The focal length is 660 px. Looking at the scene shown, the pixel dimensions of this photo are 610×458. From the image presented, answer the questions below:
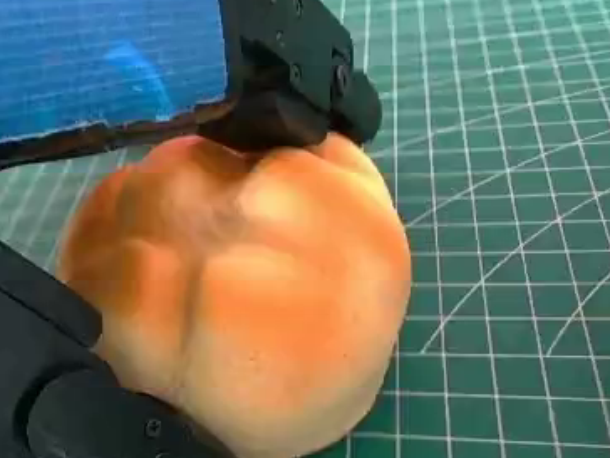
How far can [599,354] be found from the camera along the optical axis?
0.452 feet

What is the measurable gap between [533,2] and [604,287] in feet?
0.418

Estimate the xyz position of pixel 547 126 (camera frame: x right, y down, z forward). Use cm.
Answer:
(6.6, -2.8, 18.9)

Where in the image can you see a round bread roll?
(240, 286)

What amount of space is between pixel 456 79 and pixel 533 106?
1.04 inches

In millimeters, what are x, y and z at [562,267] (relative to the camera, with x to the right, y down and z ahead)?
(57, 9, 154)

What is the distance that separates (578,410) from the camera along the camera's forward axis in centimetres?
13.0

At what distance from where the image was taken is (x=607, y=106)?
0.192 meters

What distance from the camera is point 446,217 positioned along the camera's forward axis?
0.558 ft

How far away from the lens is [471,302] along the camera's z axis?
151 mm

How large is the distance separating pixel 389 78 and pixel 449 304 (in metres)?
0.093

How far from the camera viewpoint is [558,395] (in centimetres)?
13.3

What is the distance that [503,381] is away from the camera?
13.6cm

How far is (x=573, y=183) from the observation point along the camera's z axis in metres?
0.173

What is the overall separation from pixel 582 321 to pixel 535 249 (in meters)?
0.022
